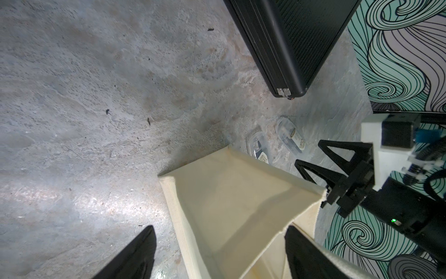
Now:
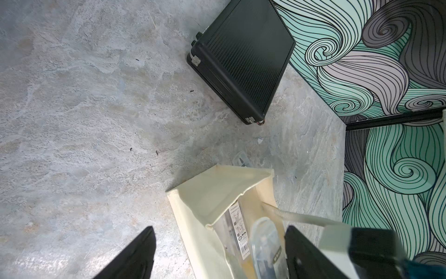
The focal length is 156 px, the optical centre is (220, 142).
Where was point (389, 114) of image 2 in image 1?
[429, 111]
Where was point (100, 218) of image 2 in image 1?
[59, 208]
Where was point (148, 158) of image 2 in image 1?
[134, 128]
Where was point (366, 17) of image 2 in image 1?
out of view
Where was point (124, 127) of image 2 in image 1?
[95, 72]
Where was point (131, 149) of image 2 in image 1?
[108, 112]
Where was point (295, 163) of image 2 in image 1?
[313, 150]
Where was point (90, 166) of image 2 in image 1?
[36, 132]
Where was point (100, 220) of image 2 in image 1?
[59, 210]
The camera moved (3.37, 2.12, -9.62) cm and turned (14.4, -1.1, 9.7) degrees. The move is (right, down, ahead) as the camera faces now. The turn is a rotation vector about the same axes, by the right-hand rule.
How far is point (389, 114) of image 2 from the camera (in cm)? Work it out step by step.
Same point in image 1: (429, 111)
Lens distortion: small
Without the rotation = (429, 111) rotated by (-14.4, 1.1, -9.7) degrees = (423, 116)
Shift in x = 423 - 389 = 34 px
Pixels from centre = 423 - 220 = 203 px
Depth = (focal length × move right - pixels from centre × move ahead) / shift = (156 × 3.37 - 203 × (-9.62)) / 34 = (525.72 - (-1952.86)) / 34 = 2478.58 / 34 = 72.9 cm
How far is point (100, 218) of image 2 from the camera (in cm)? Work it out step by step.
Same point in image 1: (59, 208)
Lens distortion: small, but non-square pixels can throw off triangulation
Estimated depth ≈ 23.8 cm
